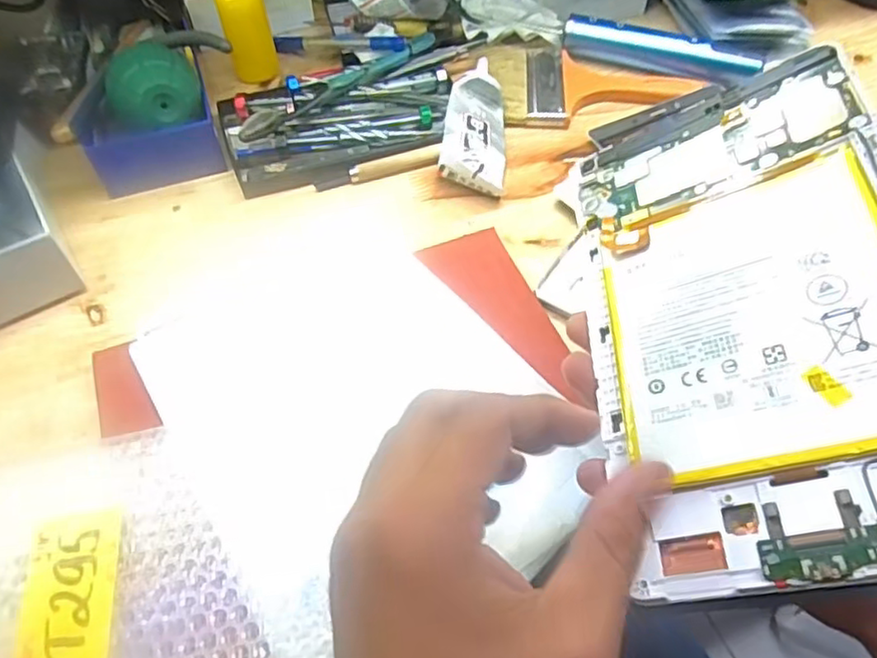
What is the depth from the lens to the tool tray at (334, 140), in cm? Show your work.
Edges: (222, 141), (445, 114)
Real span parallel to the image plane ≈ 16.3 cm
Span in the image = √((445 - 222)² + (141 - 114)²) = 225 px
Focal length ≈ 650 px
Distance = focal length × real span / span in the image = 650 × 16.3 / 225 = 47.1 cm
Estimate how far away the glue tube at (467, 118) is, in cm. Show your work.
Edges: (484, 56), (471, 189)
Real span parallel to the image plane ≈ 9.5 cm
Span in the image = √((484 - 471)² + (189 - 56)²) = 134 px
Distance = focal length × real span / span in the image = 650 × 9.5 / 134 = 46.1 cm
